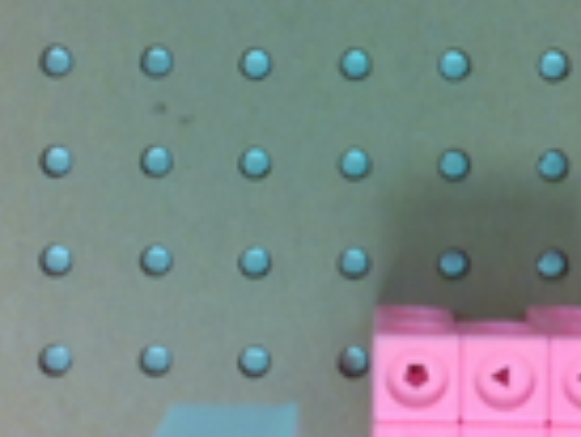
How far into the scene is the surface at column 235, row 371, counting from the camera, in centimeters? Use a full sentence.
The surface at column 235, row 371 is at a depth of 33.8 centimeters.
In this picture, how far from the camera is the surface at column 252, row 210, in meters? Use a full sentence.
From the viewpoint of this photo, the surface at column 252, row 210 is 0.333 meters away.
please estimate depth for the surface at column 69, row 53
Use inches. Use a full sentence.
The z-distance from the camera to the surface at column 69, row 53 is 13.1 inches.
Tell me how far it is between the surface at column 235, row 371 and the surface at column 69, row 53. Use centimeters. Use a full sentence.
The 3D distance between the surface at column 235, row 371 and the surface at column 69, row 53 comes to 9.1 centimeters.
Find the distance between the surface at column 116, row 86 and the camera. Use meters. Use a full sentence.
From where the picture was taken, the surface at column 116, row 86 is about 0.332 meters away.
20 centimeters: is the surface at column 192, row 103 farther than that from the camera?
Yes
